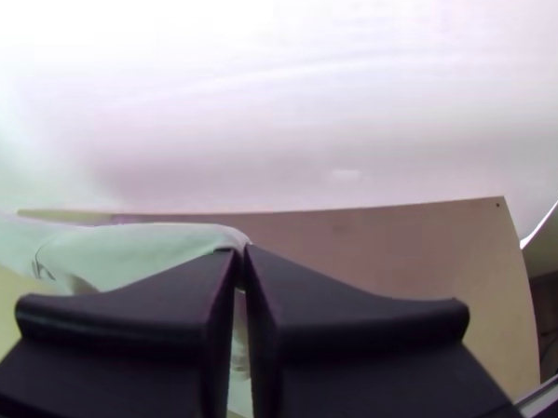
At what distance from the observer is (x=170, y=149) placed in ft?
1.620

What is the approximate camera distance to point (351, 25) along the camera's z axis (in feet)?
1.035

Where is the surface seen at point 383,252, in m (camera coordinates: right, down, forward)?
(0.163, 0.070, 0.479)

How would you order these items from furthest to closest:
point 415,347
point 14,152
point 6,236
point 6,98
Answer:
point 14,152 → point 6,98 → point 6,236 → point 415,347

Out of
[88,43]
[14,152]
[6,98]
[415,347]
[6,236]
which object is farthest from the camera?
[14,152]

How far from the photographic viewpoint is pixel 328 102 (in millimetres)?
407

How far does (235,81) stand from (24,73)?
359 mm

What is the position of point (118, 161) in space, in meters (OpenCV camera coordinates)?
(-0.290, -0.082, 0.526)

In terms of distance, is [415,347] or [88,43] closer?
[415,347]

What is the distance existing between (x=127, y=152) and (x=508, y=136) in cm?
65.4

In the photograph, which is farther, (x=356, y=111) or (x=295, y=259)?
(x=295, y=259)

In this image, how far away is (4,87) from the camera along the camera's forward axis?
0.379m

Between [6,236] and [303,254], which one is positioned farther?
[303,254]

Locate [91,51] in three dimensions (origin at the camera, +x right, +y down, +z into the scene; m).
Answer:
(-0.253, -0.211, 0.343)

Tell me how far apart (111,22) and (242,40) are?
17.3 cm

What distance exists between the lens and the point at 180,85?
1.289 feet

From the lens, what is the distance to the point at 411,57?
0.341 meters

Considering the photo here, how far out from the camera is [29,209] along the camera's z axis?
716mm

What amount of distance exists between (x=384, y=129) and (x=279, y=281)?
422 millimetres

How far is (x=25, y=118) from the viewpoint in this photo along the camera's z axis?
44.4 centimetres

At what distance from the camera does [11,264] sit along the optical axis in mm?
148

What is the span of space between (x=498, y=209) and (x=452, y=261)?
14.1 cm

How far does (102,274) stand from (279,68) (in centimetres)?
32.1
